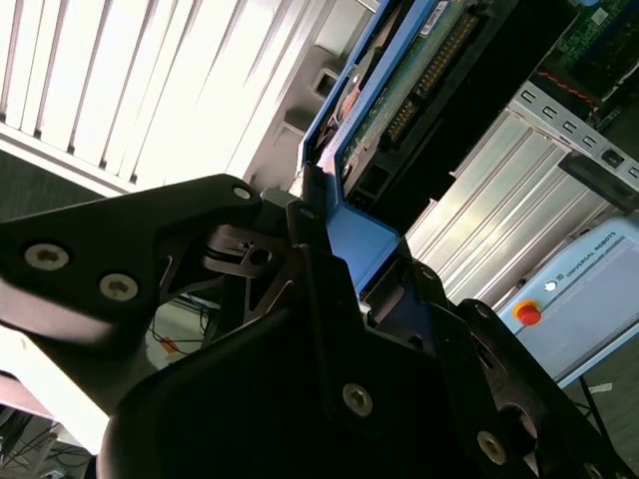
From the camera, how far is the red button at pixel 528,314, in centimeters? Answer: 54.8
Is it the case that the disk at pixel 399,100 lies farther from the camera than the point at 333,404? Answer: yes
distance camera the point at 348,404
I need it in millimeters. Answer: 65
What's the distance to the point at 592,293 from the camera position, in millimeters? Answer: 563
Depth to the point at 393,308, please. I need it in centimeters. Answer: 12.2
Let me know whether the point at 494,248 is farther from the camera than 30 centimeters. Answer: yes
